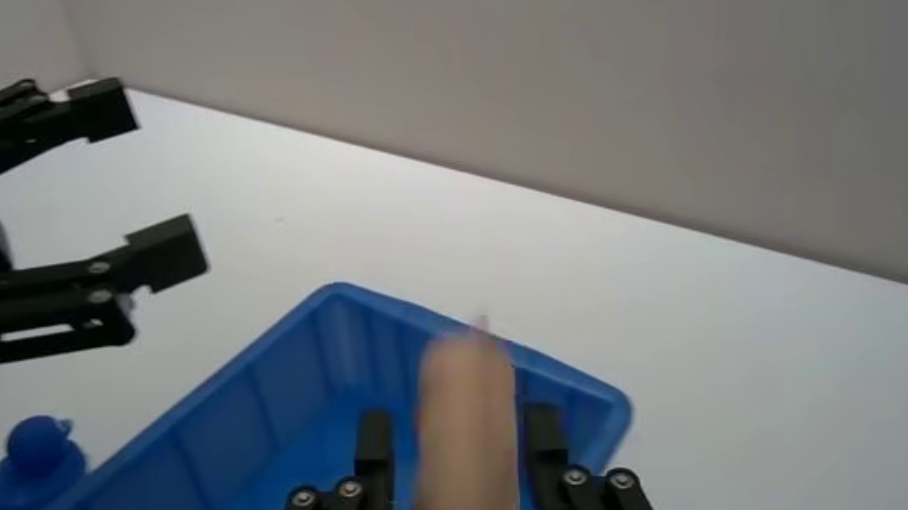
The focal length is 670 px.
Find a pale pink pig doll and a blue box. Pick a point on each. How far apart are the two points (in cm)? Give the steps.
Pale pink pig doll: at (466, 487), depth ≈ 15.3 cm
Blue box: at (199, 487), depth ≈ 31.8 cm
Gap in the image plane ≈ 13.4 cm
Depth gap = 31.8 − 15.3 = 16.5 cm
Total distance = √(gap in the image plane² + depth gap²) = √(13.4² + 16.5²) = 21.3 cm
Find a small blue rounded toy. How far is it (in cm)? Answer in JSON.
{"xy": [44, 461], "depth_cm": 33.2}
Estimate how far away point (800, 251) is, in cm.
50.2
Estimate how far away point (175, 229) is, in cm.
18.7
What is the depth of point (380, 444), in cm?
15.8
